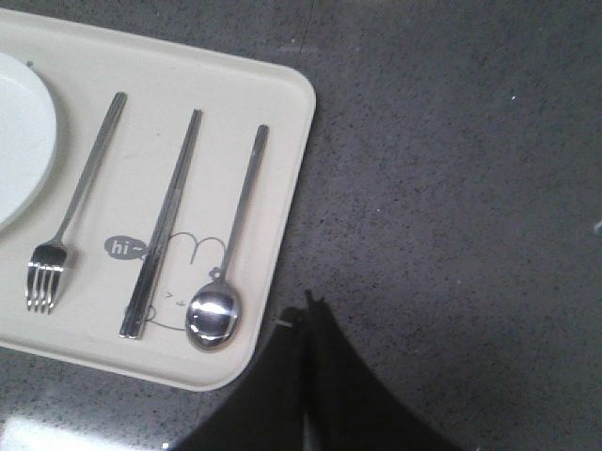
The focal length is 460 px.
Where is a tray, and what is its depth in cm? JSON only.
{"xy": [87, 63], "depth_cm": 40.2}
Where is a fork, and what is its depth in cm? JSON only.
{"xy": [47, 263], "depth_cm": 32.4}
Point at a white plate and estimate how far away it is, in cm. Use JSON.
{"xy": [28, 116], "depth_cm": 37.6}
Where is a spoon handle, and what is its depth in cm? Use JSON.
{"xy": [261, 132], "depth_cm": 38.5}
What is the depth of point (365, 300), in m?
0.341
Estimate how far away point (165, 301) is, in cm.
33.3
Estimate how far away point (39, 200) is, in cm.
35.6
